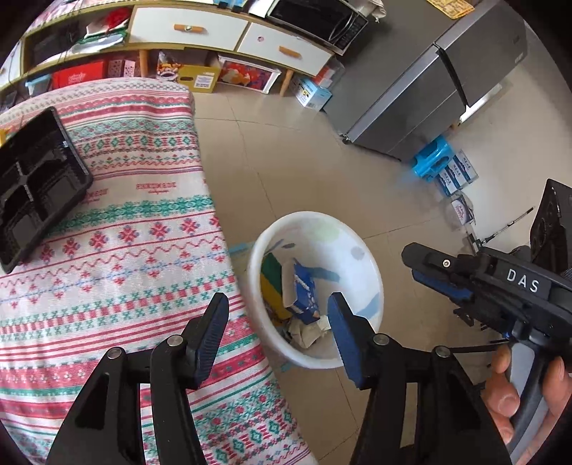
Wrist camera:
[request] Which would the camera see as farther away: pixel (269, 96) or pixel (128, 287)?
[reply] Pixel (269, 96)
[request] Next: pixel (250, 140) or pixel (297, 233), which is closer to the camera?
[reply] Pixel (297, 233)
[request] Taking 3cm as the threshold, is pixel (138, 369) beyond it from the camera? (Y/N)
[reply] Y
[request] Could you estimate how far pixel (352, 129) is from the camera?
[reply] 113.7cm
